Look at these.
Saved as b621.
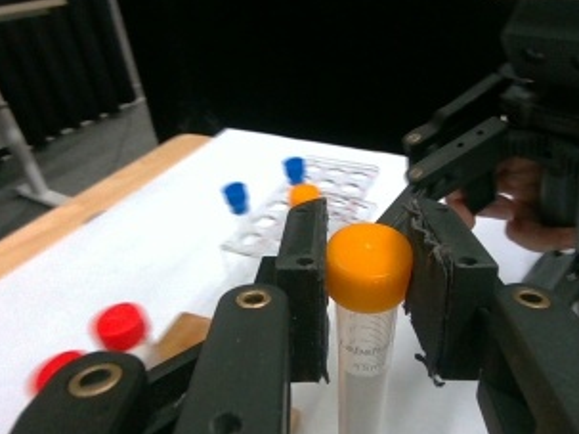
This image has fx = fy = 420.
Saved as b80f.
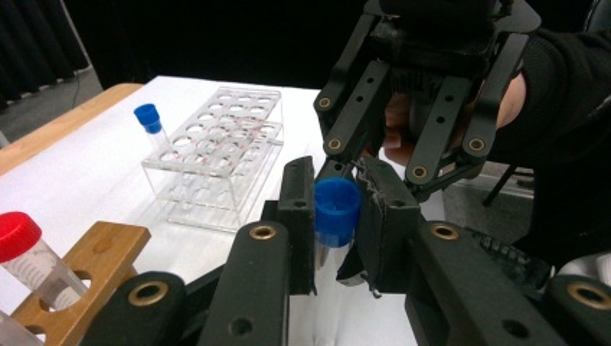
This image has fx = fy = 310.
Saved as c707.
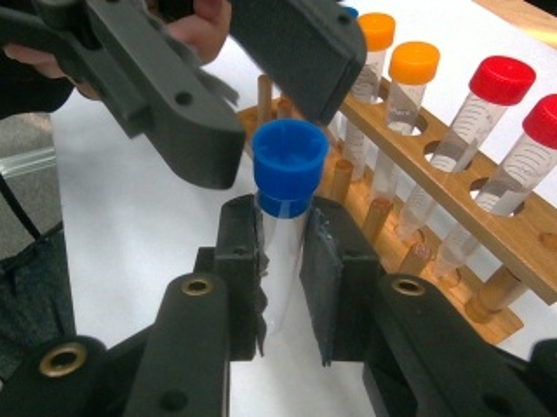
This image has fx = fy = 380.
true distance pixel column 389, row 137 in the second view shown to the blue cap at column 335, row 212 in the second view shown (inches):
4.9
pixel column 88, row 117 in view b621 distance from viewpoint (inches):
96.7
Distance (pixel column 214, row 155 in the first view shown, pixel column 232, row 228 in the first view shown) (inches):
7.3
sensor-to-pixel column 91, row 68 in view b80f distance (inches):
90.9
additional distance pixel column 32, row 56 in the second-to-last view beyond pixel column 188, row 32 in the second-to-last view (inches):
32.1
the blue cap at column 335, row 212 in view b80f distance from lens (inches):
3.3
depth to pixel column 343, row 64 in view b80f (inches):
5.4
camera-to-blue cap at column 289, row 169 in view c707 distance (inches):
2.8
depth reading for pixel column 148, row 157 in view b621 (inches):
26.4
